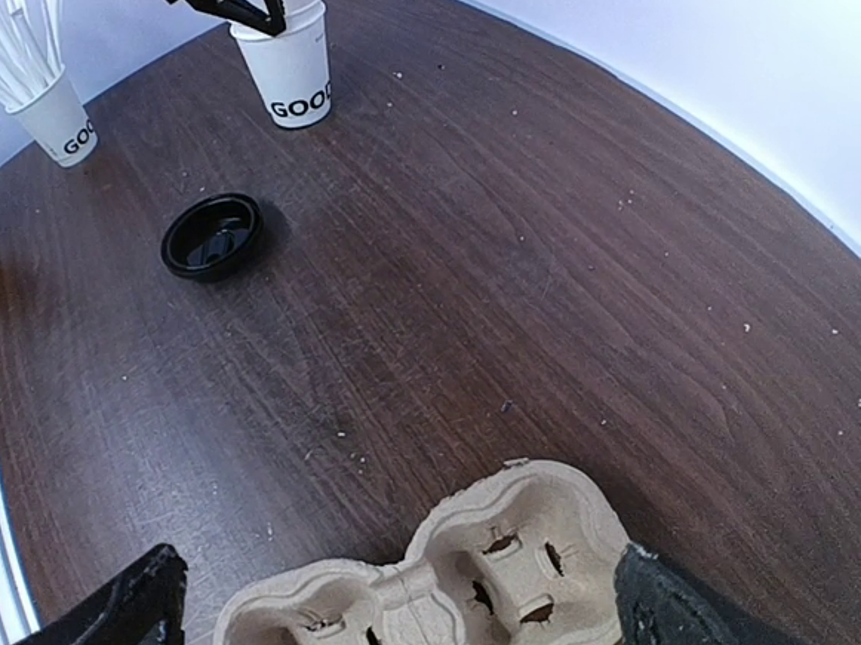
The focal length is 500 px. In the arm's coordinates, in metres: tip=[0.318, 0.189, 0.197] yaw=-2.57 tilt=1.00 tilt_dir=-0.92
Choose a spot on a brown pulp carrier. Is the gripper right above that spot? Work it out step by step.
Brown pulp carrier: pixel (431, 590)
Spot straight below the gripper: (440, 594)
Gap right in the picture: about -0.004 m
Gap up in the picture: about 0.003 m
Picture right, in the arm's axes = (cos(yaw), sin(yaw)) = (cos(-2.57), sin(-2.57)) = (-0.841, -0.541)
Picture up, in the arm's axes = (-sin(yaw), cos(yaw)) = (0.541, -0.841)
Move = gap right * picture right + gap up * picture up = -0.004 * (-0.841, -0.541) + 0.003 * (0.541, -0.841) = (0.005, 0.000) m
New position = tip + move = (0.318, 0.189) + (0.005, 0.000) = (0.323, 0.189) m
Distance to move = sqrt(0.005^2 + 0.000^2) = 0.005 m
Lined up (within 0.02 m)? 0.005 < 0.02, so yes
